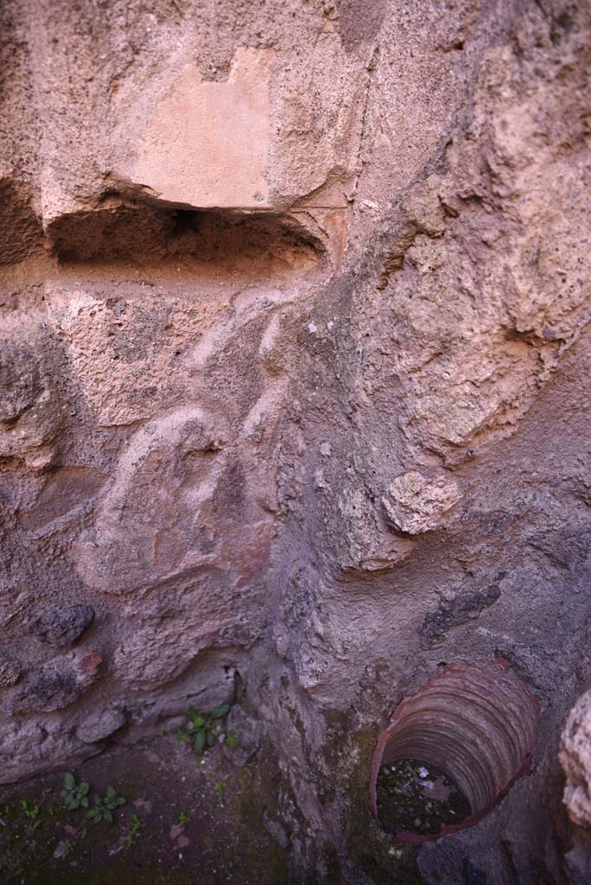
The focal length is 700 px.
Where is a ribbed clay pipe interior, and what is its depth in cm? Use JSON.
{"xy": [464, 735], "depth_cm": 85.0}
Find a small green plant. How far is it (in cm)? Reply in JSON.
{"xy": [206, 729], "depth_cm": 98.9}
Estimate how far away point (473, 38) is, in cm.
59.4
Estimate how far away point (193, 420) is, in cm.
76.7
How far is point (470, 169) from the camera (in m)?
0.590
